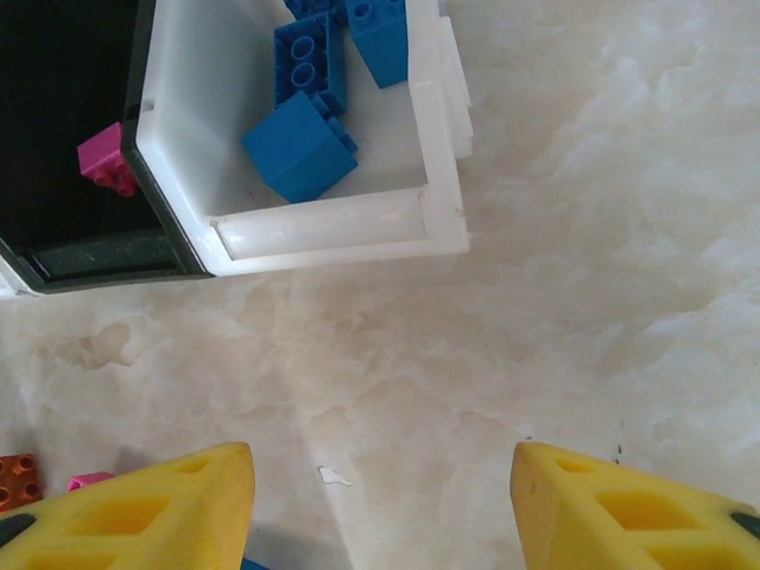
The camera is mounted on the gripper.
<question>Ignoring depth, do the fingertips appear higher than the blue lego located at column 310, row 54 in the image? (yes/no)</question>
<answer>no</answer>
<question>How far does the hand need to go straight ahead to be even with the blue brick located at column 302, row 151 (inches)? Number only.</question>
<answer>5.8</answer>
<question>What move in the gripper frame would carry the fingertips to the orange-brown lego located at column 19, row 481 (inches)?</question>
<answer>7.9 left, then 5.3 down, then 4.6 forward</answer>
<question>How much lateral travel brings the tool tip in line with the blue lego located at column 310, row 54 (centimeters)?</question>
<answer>3.4 left</answer>
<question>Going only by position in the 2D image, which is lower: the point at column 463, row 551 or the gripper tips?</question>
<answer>the point at column 463, row 551</answer>
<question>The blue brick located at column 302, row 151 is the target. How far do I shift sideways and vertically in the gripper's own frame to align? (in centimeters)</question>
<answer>3.5 left, then 3.7 up</answer>
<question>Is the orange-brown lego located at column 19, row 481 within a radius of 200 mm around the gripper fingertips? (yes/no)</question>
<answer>no</answer>
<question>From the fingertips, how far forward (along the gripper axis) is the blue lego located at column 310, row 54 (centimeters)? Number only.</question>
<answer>19.0</answer>
